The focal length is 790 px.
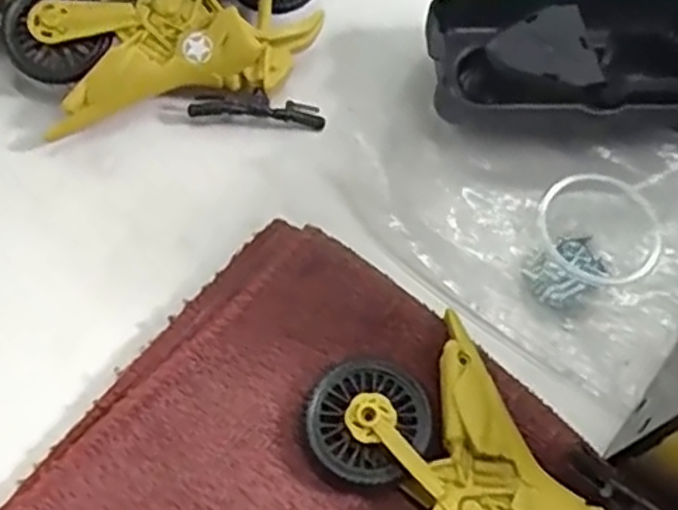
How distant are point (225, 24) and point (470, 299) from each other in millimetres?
129

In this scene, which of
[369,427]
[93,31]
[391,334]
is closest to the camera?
[369,427]

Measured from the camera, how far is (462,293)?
0.263m

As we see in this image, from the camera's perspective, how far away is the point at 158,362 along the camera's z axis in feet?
0.805

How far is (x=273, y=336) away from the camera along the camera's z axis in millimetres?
252

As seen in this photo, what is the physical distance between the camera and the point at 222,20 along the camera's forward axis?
281 mm

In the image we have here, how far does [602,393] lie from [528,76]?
11.1 centimetres

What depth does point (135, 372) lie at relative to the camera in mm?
242

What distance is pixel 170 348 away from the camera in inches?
9.75

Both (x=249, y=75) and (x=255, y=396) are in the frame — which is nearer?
(x=255, y=396)

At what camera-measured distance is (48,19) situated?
27.8cm

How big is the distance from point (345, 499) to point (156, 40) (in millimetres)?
171

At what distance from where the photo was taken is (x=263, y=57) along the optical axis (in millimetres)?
282

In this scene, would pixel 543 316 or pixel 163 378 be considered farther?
pixel 543 316

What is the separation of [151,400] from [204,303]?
0.115ft

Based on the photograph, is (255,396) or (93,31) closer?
(255,396)

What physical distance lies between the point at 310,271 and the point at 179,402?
0.058 meters

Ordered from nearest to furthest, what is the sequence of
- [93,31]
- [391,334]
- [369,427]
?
[369,427], [391,334], [93,31]

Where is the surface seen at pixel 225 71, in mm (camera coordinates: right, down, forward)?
(-41, -67, 285)

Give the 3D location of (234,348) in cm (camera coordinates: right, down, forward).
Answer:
(-3.3, 2.9, 24.9)

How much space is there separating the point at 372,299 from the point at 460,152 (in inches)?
2.90

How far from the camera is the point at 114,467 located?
0.231 meters

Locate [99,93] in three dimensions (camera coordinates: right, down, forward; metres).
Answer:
(-0.085, -0.057, 0.278)
